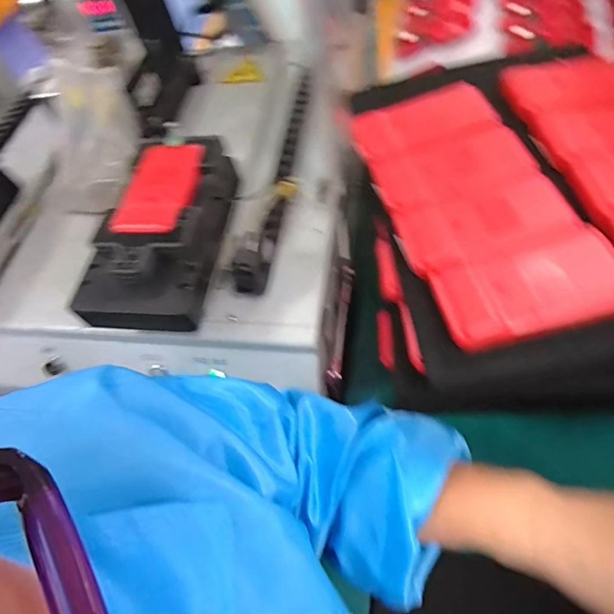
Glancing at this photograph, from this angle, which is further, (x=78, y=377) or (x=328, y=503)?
(x=328, y=503)

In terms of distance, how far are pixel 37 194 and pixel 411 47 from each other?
60.7cm

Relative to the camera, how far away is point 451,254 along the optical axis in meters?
0.319

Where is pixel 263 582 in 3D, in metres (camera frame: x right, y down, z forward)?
(-0.027, 0.169, 0.261)

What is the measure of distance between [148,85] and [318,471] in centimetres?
51.2

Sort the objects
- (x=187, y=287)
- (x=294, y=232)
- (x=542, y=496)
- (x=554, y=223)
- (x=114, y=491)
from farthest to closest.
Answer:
(x=294, y=232) > (x=187, y=287) > (x=554, y=223) > (x=542, y=496) > (x=114, y=491)

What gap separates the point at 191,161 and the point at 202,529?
1.121ft

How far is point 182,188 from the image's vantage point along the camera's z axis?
0.417 metres

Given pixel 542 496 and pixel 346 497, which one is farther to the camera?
pixel 346 497

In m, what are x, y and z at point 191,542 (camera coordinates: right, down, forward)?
(-0.061, 0.124, 0.222)

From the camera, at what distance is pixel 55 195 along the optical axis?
56.9cm

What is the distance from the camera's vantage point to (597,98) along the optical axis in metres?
0.382

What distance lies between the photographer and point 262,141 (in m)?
0.567

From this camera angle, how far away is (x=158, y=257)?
1.261ft

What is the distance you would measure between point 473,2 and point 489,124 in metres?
0.470

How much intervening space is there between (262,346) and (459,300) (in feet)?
0.671

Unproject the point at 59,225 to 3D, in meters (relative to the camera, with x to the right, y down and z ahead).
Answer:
(-0.328, -0.109, 0.558)

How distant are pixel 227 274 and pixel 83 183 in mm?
225

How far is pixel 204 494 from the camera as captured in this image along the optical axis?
24.3cm

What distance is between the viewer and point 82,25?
483 millimetres

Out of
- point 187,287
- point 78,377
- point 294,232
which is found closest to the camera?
point 78,377

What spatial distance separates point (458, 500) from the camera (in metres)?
0.305

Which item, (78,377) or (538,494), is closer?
(78,377)
